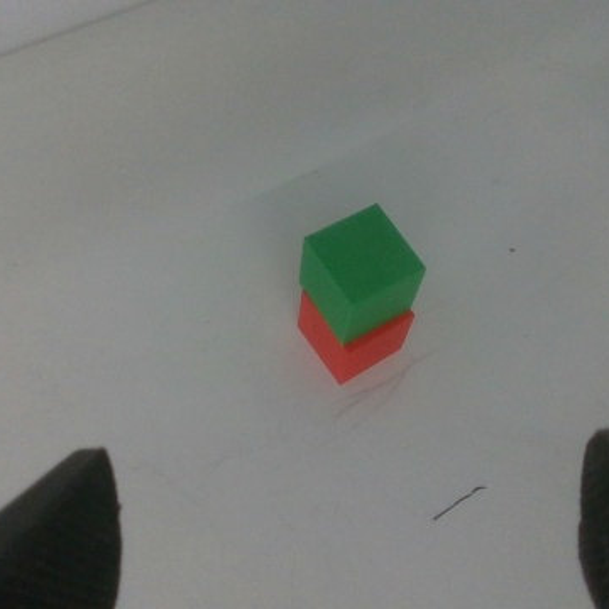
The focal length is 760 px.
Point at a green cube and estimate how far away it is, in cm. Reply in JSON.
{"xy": [362, 269], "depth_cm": 40.9}
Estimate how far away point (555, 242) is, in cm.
55.9
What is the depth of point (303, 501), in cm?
45.7
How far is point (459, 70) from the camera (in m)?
0.64
